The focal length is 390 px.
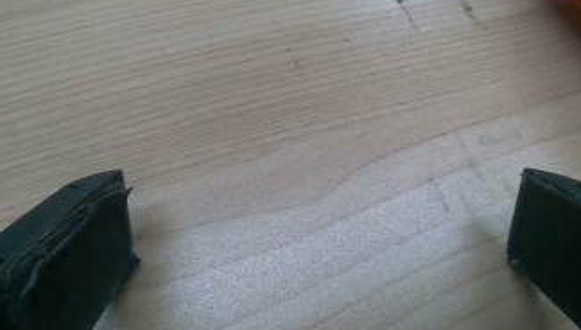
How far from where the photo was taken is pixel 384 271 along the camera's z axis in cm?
9.5

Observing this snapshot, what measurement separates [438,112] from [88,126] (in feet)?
0.34

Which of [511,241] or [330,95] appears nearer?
[511,241]

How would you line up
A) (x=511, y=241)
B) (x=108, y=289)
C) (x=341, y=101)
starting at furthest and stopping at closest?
(x=341, y=101) > (x=511, y=241) > (x=108, y=289)

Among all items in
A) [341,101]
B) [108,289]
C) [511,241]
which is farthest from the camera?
[341,101]

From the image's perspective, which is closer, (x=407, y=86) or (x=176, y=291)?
(x=176, y=291)

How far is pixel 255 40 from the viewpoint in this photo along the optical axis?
0.12 meters

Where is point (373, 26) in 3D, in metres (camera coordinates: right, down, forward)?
(0.028, -0.046, 0.129)

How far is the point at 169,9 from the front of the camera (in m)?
0.13

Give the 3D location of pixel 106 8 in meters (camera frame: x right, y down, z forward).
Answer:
(-0.064, -0.054, 0.130)

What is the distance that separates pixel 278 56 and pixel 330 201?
51 millimetres

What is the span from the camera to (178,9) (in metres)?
0.13

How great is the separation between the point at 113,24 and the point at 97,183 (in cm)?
7.7

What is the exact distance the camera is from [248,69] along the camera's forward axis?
0.395ft

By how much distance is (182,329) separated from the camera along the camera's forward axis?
0.289ft

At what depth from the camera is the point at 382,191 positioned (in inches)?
4.09

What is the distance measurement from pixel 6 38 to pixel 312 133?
106 mm

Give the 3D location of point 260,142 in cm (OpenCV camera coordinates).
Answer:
(-0.8, -0.6, 10.9)

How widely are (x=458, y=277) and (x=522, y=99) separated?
0.06m

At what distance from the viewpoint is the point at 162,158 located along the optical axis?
10.6 cm

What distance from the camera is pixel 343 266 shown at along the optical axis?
95 mm

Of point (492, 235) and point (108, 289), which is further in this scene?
point (492, 235)

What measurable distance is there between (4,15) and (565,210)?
0.17 metres
